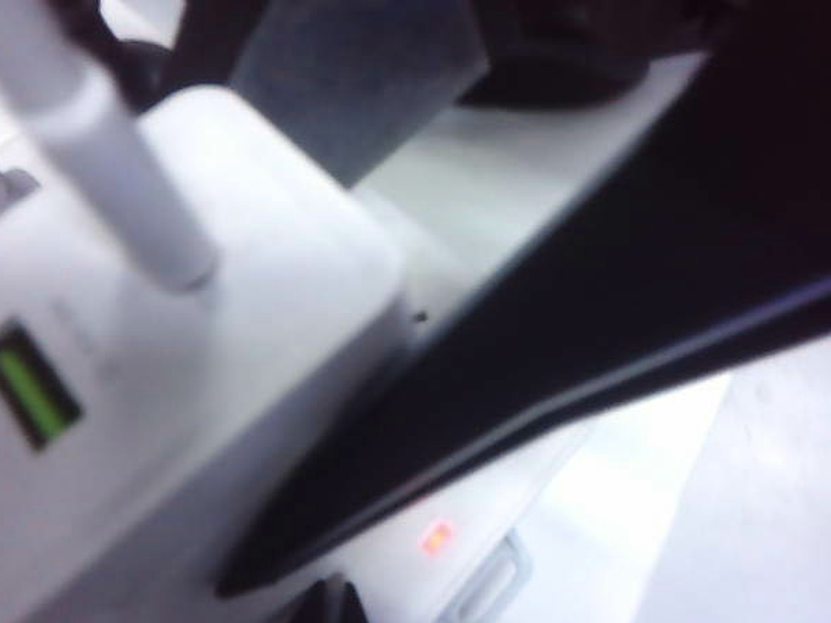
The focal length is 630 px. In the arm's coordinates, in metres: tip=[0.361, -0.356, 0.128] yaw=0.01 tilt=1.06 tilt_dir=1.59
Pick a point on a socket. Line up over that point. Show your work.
Socket: pixel (488, 590)
Where the gripper would land: (333, 591)
Offset right in the image ≈ 0.028 m
Offset up in the image ≈ 0.008 m
Image right, in the arm's axes = (cos(yaw), sin(yaw)) = (cos(0.01), sin(0.01)) = (1.000, 0.010)
Image up, in the arm's axes = (-sin(yaw), cos(yaw)) = (-0.010, 1.000)
Move = offset right × image right + offset up × image up = 0.028 × (1.000, 0.010) + 0.008 × (-0.010, 1.000) = (0.028, 0.008) m
Target = tip + move = (0.361, -0.356) + (0.028, 0.008) = (0.389, -0.348) m
Distance to move = √(0.028² + 0.008²) = 0.029 m
Lined up already (within 0.02 m)? 0.029 ≥ 0.02, so no
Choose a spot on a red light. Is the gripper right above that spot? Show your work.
Red light: pixel (436, 537)
Where the gripper would land: (333, 591)
Offset right in the image ≈ 0.017 m
Offset up in the image ≈ 0.015 m
Image right, in the arm's axes = (cos(yaw), sin(yaw)) = (cos(0.01), sin(0.01)) = (1.000, 0.010)
Image up, in the arm's axes = (-sin(yaw), cos(yaw)) = (-0.010, 1.000)
Move = offset right × image right + offset up × image up = 0.017 × (1.000, 0.010) + 0.015 × (-0.010, 1.000) = (0.017, 0.015) m
Target = tip + move = (0.361, -0.356) + (0.017, 0.015) = (0.378, -0.341) m
Distance to move = √(0.017² + 0.015²) = 0.023 m
Lined up (within 0.02 m)? 0.023 ≥ 0.02, so no
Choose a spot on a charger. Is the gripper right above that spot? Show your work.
Charger: pixel (148, 393)
Where the gripper would land: (333, 591)
Offset right in the image ≈ -0.012 m
Offset up in the image ≈ 0.007 m
Image right, in the arm's axes = (cos(yaw), sin(yaw)) = (cos(0.01), sin(0.01)) = (1.000, 0.010)
Image up, in the arm's axes = (-sin(yaw), cos(yaw)) = (-0.010, 1.000)
Move = offset right × image right + offset up × image up = -0.012 × (1.000, 0.010) + 0.007 × (-0.010, 1.000) = (-0.012, 0.007) m
Target = tip + move = (0.361, -0.356) + (-0.012, 0.007) = (0.349, -0.349) m
Distance to move = √((-0.012)² + 0.007²) = 0.014 m
Lined up (within 0.02 m)? 0.014 < 0.02, so yes
